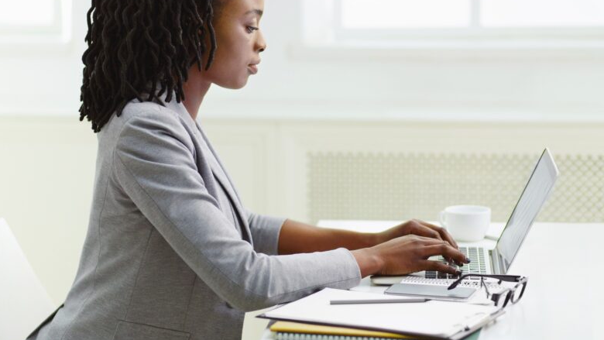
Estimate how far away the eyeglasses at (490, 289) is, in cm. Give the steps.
Edges: (446, 289), (525, 290)
True size across the line of sight ≈ 12.6 cm
Apparent size = √((525 - 446)² + (290 - 289)²) = 79 px
Focal length ≈ 1830 px
Depth = focal length · true size / apparent size = 1830 · 12.6 / 79 = 291.9 cm
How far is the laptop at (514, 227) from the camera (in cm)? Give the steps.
Edges: (374, 285), (552, 154)
True size across the line of sight ≈ 37.8 cm
Apparent size = √((552 - 374)² + (285 - 154)²) = 221 px
Depth = focal length · true size / apparent size = 1830 · 37.8 / 221 = 313.0 cm
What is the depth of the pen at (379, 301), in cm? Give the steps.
Edges: (329, 302), (430, 300)
True size across the line of sight ≈ 15.6 cm
Apparent size = √((430 - 329)² + (302 - 300)²) = 101 px
Depth = focal length · true size / apparent size = 1830 · 15.6 / 101 = 282.7 cm
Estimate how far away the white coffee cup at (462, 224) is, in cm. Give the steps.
Edges: (440, 220), (491, 220)
True size across the line of sight ≈ 9.5 cm
Apparent size = 491 - 440 = 51 px
Depth = focal length · true size / apparent size = 1830 · 9.5 / 51 = 340.9 cm
